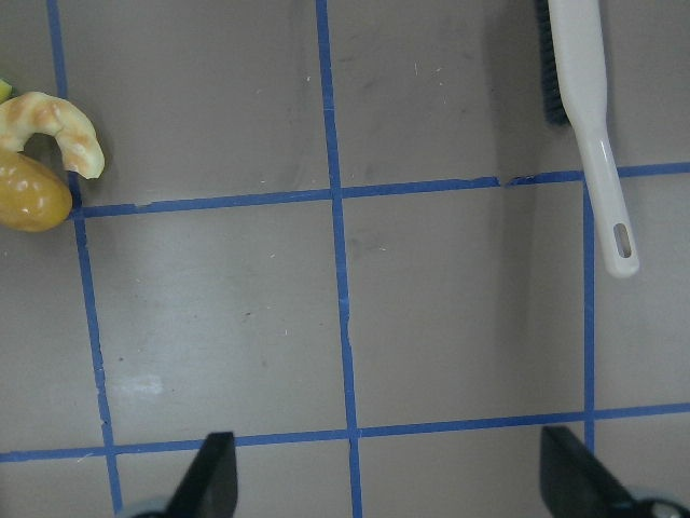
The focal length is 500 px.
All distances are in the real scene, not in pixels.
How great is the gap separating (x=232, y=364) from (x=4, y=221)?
233 mm

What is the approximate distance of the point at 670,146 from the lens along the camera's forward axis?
0.468 m

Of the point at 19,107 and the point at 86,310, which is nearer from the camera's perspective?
the point at 19,107

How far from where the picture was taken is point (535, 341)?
49.1 centimetres

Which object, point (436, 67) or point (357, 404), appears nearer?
point (436, 67)

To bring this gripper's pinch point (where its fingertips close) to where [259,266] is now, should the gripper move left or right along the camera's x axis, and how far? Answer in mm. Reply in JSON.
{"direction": "left", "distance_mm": 95}

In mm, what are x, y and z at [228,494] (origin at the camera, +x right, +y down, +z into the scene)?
(-32, 64, 136)

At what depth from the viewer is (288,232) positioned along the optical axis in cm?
47.5

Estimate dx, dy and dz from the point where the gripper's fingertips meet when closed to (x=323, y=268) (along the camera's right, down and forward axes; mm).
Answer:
(-34, -51, 320)

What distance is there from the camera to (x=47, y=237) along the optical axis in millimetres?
475

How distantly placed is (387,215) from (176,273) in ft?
0.687

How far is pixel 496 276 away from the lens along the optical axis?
48.2 cm

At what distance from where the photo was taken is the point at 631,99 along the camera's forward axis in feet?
1.515

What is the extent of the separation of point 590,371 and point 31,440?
1.843 ft

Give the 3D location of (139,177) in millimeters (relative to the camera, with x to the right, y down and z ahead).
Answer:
(-194, -78, 469)

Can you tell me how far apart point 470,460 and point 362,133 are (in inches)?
13.43

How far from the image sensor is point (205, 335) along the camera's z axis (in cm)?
48.7

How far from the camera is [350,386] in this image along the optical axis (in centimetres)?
49.5

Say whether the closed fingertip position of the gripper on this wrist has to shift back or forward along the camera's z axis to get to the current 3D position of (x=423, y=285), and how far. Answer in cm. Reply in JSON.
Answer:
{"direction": "forward", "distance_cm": 32.2}

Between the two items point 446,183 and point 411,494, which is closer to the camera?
point 446,183

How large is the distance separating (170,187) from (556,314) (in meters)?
0.390

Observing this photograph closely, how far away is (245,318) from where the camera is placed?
0.486m

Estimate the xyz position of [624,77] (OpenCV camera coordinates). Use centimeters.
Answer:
(25.6, -16.9, 45.9)

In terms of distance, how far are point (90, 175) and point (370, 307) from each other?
0.284 m

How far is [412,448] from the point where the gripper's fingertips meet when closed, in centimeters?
37.2
